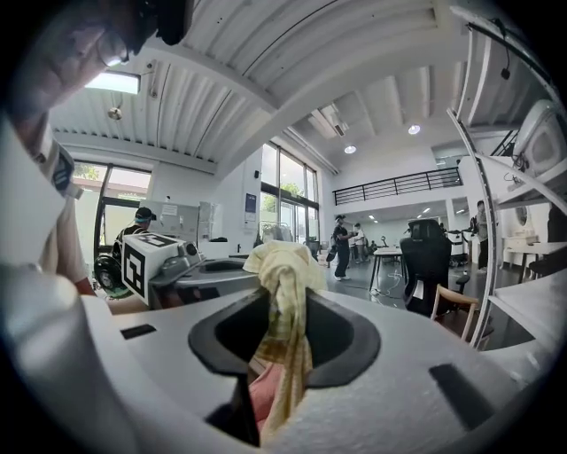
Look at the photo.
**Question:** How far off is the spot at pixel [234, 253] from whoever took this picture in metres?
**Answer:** 2.83 m

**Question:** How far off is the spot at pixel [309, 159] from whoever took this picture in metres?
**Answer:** 5.60 m

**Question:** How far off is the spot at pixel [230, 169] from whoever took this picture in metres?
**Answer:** 2.41 m

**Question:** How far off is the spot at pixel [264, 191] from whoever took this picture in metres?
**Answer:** 4.03 m

